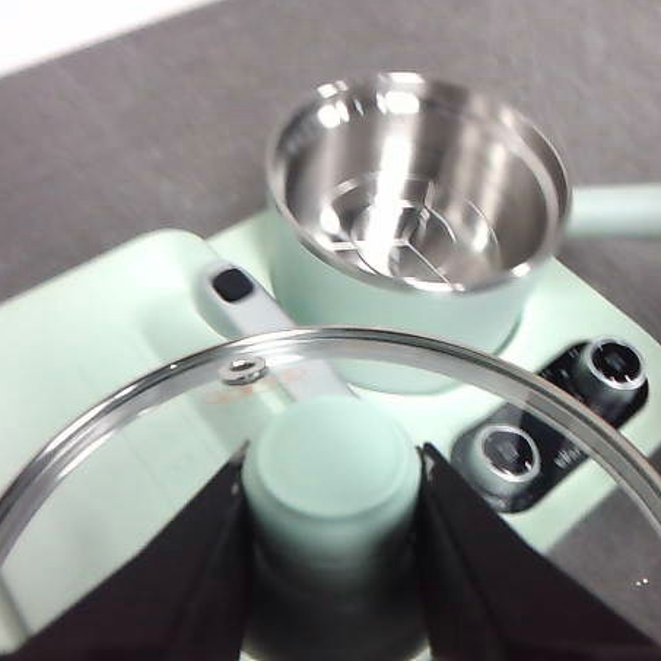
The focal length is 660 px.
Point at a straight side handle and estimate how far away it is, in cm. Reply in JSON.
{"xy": [628, 212], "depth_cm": 37.0}
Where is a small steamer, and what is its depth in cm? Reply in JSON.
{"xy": [419, 203], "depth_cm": 40.6}
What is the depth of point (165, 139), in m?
0.557
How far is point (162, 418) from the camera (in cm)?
31.1
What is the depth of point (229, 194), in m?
0.523
